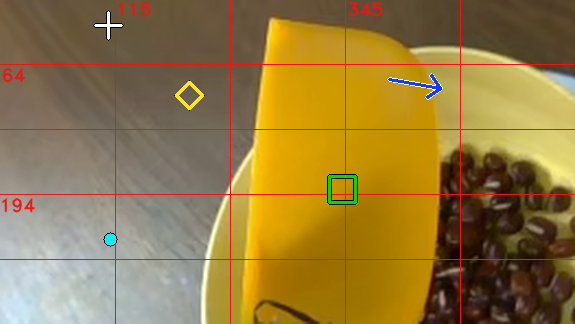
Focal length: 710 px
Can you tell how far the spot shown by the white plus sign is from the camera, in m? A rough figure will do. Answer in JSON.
{"answer_m": 0.42}
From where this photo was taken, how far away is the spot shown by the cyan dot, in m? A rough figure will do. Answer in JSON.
{"answer_m": 0.36}
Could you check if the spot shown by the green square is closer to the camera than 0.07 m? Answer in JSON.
{"answer": false}
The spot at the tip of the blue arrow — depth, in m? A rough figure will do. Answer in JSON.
{"answer_m": 0.20}
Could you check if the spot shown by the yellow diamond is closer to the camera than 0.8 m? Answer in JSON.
{"answer": true}
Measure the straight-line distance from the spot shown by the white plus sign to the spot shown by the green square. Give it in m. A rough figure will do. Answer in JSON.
{"answer_m": 0.33}
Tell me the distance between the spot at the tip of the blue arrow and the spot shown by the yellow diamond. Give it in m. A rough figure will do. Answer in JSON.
{"answer_m": 0.19}
